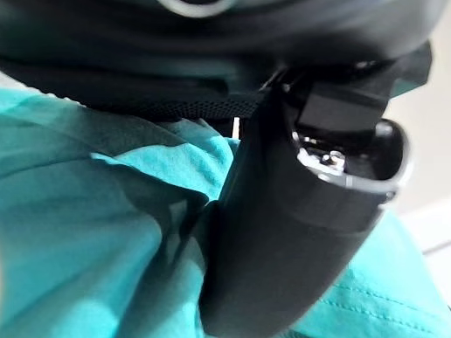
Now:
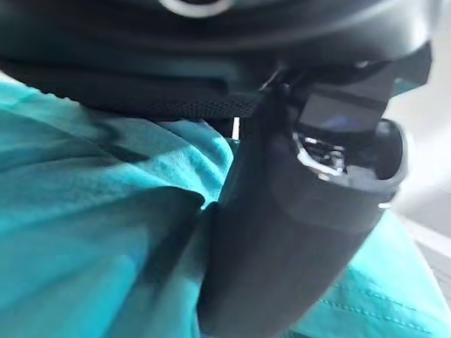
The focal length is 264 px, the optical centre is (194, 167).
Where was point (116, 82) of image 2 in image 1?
on the gripper
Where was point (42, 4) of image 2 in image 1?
on the gripper
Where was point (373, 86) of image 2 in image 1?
on the gripper
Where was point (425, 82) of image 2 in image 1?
on the gripper
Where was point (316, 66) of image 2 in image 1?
on the gripper
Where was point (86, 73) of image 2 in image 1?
on the gripper
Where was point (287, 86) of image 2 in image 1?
on the gripper
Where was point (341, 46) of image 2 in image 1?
on the gripper
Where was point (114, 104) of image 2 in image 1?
on the gripper
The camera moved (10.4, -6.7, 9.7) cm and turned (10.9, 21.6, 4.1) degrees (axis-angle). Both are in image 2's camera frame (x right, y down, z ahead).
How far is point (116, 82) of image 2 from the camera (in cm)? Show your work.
Match in image 1: it moves with the camera, so can't triangulate
Depth by eye ≈ 6.2 cm
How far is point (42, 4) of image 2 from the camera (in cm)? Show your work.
Match in image 1: it moves with the camera, so can't triangulate
Depth by eye ≈ 4.3 cm
